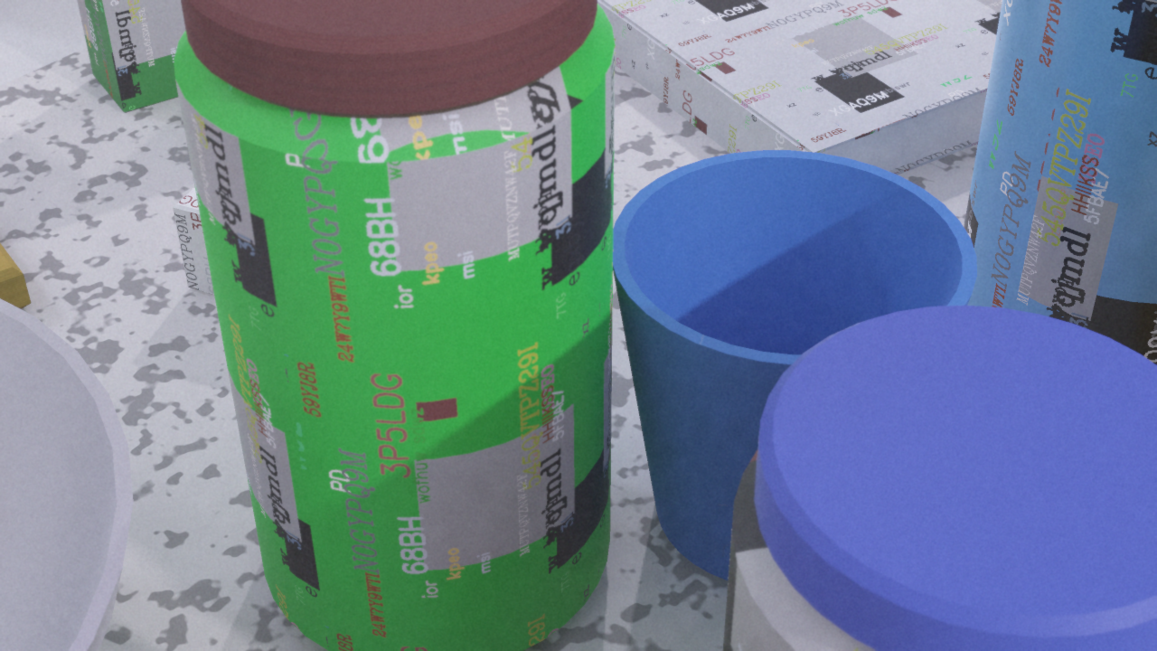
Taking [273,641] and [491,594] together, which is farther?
[273,641]

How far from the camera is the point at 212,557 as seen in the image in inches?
14.91

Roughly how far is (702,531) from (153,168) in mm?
232

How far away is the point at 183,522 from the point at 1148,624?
9.27 inches

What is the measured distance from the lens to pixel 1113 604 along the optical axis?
0.225 metres

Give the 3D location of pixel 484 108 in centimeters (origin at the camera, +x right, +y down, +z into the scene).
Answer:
(-1.5, -3.5, 27.0)

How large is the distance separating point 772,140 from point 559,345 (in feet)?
0.661

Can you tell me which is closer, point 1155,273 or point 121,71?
point 1155,273

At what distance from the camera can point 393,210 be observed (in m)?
0.272

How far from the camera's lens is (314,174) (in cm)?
26.9

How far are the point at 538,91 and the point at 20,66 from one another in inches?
13.32

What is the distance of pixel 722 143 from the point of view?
513mm

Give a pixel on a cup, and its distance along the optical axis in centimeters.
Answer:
[762,289], 38.8 centimeters

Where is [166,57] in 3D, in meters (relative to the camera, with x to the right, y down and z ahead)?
(-0.132, -0.086, 0.529)

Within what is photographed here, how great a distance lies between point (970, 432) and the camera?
252mm

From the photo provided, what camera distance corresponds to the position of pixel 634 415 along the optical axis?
41.6cm

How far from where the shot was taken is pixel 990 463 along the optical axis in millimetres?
247
